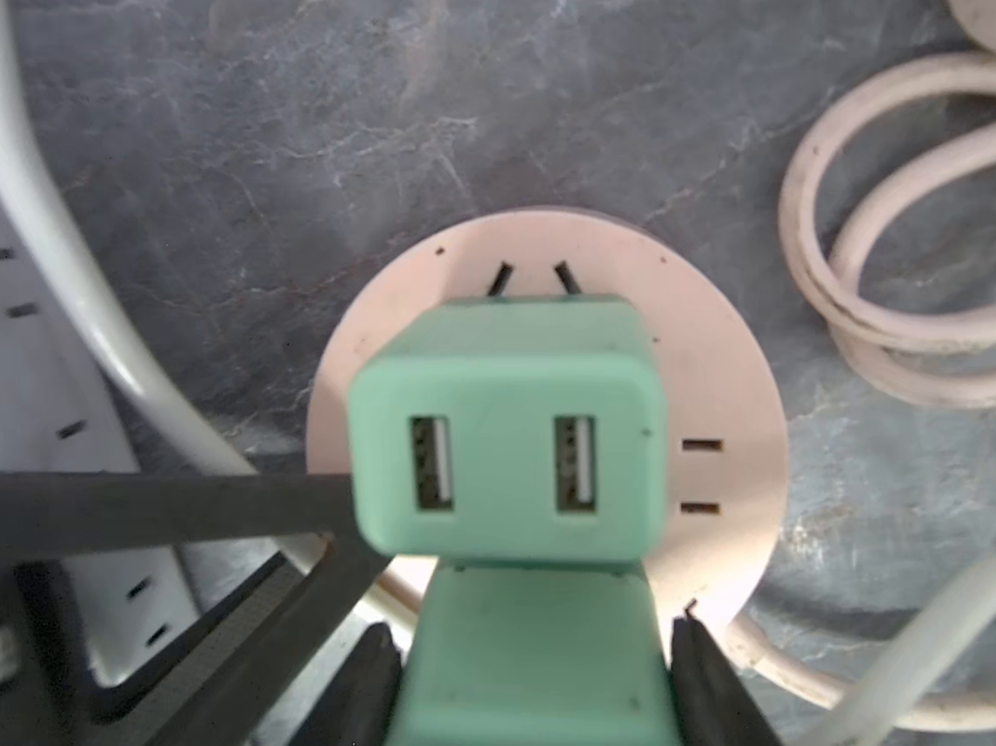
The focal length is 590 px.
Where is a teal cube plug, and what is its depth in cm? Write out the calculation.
Position in the image: (506, 409)
Opposite edges: (349, 430), (665, 430)
Span in pixels = 665 - 349 = 316 px
Real span: about 4.3 cm
Depth = focal length * real span / span in pixels = 590 * 4.3 / 316 = 8.0 cm
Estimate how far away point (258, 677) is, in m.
0.100
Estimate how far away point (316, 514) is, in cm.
11.1
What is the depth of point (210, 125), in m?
0.146
